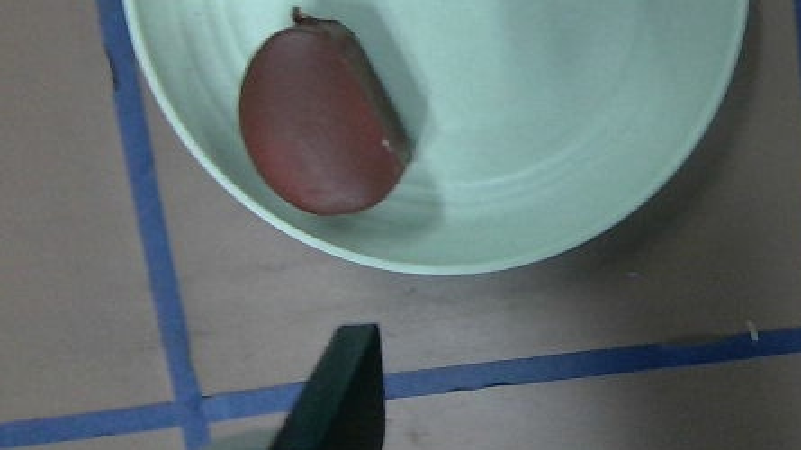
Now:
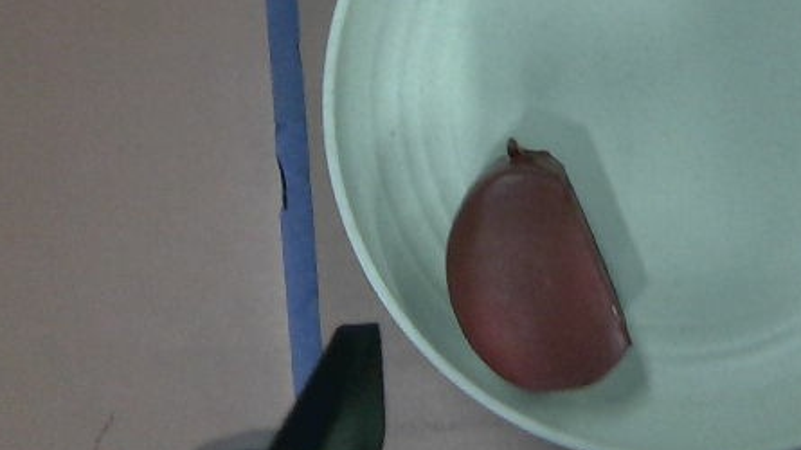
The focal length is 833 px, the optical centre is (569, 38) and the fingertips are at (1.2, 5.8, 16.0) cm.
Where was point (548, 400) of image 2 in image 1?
[347, 228]
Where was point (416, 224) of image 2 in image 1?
[226, 90]
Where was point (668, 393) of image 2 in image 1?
[460, 219]
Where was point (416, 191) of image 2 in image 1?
[225, 63]
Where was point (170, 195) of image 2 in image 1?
[11, 84]
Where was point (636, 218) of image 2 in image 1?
[423, 75]
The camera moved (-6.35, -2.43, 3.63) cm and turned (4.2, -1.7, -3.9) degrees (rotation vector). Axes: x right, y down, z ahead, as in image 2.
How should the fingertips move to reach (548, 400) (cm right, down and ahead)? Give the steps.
In image 1: (347, 228)
Lens distortion: small
With the camera's turn undone = (347, 228) rotated by (-4.2, 1.7, 3.9) degrees = (355, 277)
Shift in x = 355 - 548 = -193 px
Pixels from centre = 355 - 569 = -214 px
Depth = (focal length · move right - pixels from centre · move ahead) / shift = (833 · (-6.35) - (-214) · 3.63) / (-193) = (-5289.55 - (-776.82)) / (-193) = -4512.73 / (-193) = 23.4 cm
Right of the camera = (x - centre x) · depth / focal length = (548 - 569) · 23.4 / 833 = -0.6 cm
Down from the camera = (y - centre y) · depth / focal length = (400 - 38) · 23.4 / 833 = 10.2 cm
From the fingertips = (right, down, depth) - fingertips = (-0.6, 10.2, 23.4) - (1.2, 5.8, 16.0) = (-1.8, 4.4, 7.4) cm
Is that point where the fingertips would close? no
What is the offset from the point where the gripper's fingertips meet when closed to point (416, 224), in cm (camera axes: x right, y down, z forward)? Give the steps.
In image 1: (226, 90)
Lens distortion: small
With the camera's turn undone = (226, 90) rotated by (-4.2, 1.7, 3.9) degrees = (248, 128)
Shift in x = 248 - 416 = -168 px
Pixels from centre = 248 - 569 = -321 px
Depth = (focal length · move right - pixels from centre · move ahead) / shift = (833 · (-6.35) - (-321) · 3.63) / (-168) = (-5289.55 - (-1165.23)) / (-168) = -4124.32 / (-168) = 24.5 cm
Right of the camera = (x - centre x) · depth / focal length = (416 - 569) · 24.5 / 833 = -4.5 cm
Down from the camera = (y - centre y) · depth / focal length = (224 - 38) · 24.5 / 833 = 5.5 cm
From the fingertips = (right, down, depth) - fingertips = (-4.5, 5.5, 24.5) - (1.2, 5.8, 16.0) = (-5.7, -0.3, 8.5) cm
Is that point where the fingertips would close? no
